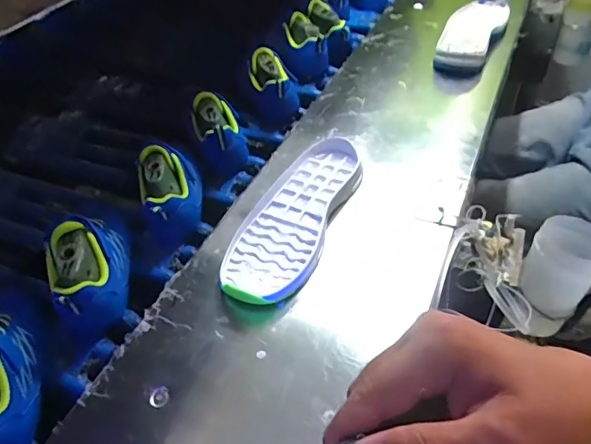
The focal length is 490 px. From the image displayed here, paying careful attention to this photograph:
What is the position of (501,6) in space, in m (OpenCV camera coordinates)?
(0.349, -0.365, 0.831)

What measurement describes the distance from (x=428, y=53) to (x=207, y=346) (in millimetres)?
584

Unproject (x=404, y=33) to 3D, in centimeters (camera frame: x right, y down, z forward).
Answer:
(18.4, -31.7, 82.3)

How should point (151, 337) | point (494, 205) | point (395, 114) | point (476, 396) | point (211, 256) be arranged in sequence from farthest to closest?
point (494, 205) → point (395, 114) → point (211, 256) → point (151, 337) → point (476, 396)

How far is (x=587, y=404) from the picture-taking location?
0.727ft

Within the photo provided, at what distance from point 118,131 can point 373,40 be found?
1.469ft

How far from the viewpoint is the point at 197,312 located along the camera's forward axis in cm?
45.2

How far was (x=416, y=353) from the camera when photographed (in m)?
0.231

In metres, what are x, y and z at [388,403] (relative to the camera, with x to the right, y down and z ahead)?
(0.044, 0.085, 0.229)

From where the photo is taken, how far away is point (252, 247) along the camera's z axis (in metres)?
0.498

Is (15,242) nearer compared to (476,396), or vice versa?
(476,396)

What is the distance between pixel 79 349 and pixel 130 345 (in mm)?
72

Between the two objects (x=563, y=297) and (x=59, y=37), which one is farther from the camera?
(x=59, y=37)

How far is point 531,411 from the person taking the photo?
0.685 ft

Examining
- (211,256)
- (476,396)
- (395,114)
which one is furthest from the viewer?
(395,114)

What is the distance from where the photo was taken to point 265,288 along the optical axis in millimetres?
454

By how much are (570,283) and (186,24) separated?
750mm

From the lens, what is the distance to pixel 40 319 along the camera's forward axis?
1.595 ft

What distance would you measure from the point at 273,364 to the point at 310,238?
141 millimetres

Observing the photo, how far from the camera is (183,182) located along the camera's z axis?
56.4 cm

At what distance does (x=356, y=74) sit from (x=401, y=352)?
595 millimetres

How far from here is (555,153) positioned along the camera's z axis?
864mm

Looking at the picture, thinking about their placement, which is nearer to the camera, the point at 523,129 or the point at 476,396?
the point at 476,396
